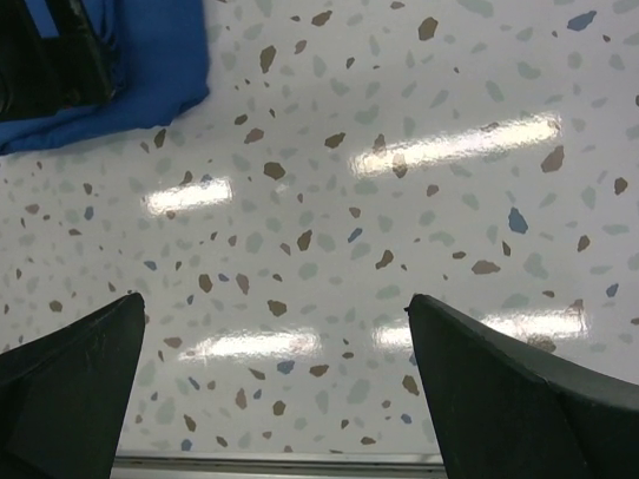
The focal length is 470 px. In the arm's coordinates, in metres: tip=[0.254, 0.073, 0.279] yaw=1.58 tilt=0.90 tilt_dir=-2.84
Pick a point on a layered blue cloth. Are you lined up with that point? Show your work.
Layered blue cloth: pixel (144, 6)
Where the gripper would land, going straight down: (385, 263)
Error right in the picture ≈ -0.204 m
Error up in the picture ≈ 0.229 m
Picture right, in the arm's axes = (cos(yaw), sin(yaw)) = (cos(1.58), sin(1.58)) = (-0.009, 1.000)
Picture up, in the arm's axes = (-sin(yaw), cos(yaw)) = (-1.000, -0.009)
Move = error right * picture right + error up * picture up = -0.204 * (-0.009, 1.000) + 0.229 * (-1.000, -0.009) = (-0.227, -0.206) m
Target = tip + move = (0.254, 0.073) + (-0.227, -0.206) = (0.027, -0.133) m
Length of the move = sqrt((-0.227)^2 + (-0.206)^2) = 0.307 m
Lined up (within 0.02 m)? 0.307 >= 0.02, so no
